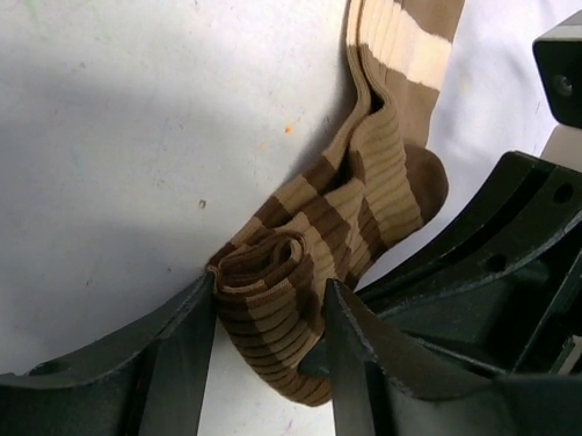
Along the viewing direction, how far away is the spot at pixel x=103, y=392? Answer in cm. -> 6.1
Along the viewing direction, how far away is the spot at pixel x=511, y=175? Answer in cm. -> 18.3
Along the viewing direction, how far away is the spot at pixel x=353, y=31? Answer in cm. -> 17.7
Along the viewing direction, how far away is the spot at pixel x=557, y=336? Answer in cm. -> 16.3
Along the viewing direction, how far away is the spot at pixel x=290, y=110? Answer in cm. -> 16.4
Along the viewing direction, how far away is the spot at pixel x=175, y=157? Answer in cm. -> 13.3
